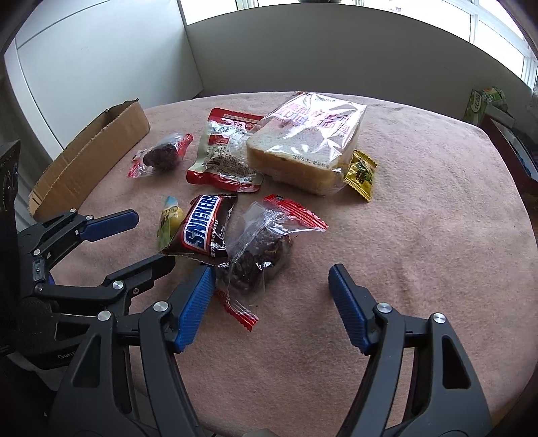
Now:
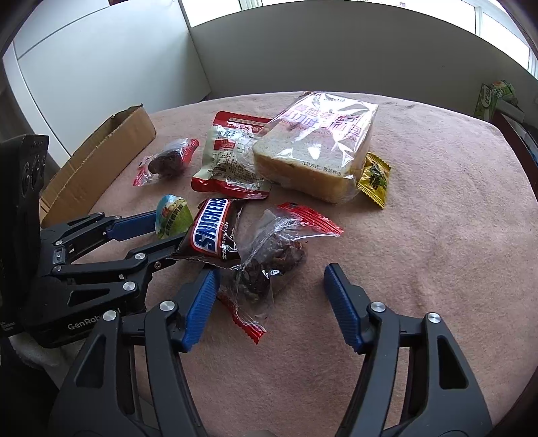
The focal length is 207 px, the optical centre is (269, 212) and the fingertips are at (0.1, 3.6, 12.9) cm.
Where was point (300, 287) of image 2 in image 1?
[291, 272]
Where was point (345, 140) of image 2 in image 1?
[334, 136]
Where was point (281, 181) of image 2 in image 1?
[273, 174]
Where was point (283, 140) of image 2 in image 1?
[276, 136]
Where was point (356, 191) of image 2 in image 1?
[343, 184]
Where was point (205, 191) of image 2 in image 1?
[199, 183]
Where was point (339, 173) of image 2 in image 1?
[328, 166]
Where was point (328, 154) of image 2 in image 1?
[318, 149]
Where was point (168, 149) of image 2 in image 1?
[164, 142]
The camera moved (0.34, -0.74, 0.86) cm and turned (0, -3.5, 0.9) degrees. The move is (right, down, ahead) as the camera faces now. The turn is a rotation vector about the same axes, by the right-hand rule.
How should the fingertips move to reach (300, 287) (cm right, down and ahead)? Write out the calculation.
In image 1: (291, 272)
Lens distortion: too large to triangulate
Estimated depth ≈ 11.9 cm
Right of the camera ≈ 1.9 cm
Down from the camera ≈ 4.6 cm
Offset = (right, down, depth) - fingertips = (1.9, 4.6, 11.9) - (0.1, 3.6, 12.9) = (1.8, 1.0, -1.0) cm
Between the fingers? yes
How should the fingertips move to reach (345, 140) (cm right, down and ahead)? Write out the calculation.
In image 1: (334, 136)
Lens distortion: small
Corrected for the turn = (334, 136) rotated by (0, 3.5, -0.9) degrees = (347, 133)
Disparity in y = 133 - 140 = -7 px, too small to triangulate
Estimated depth ≈ 13.8 cm
Right of the camera ≈ 5.6 cm
Down from the camera ≈ -5.3 cm
Offset = (right, down, depth) - fingertips = (5.6, -5.3, 13.8) - (0.1, 3.6, 12.9) = (5.5, -8.9, 0.9) cm
Between the fingers? no
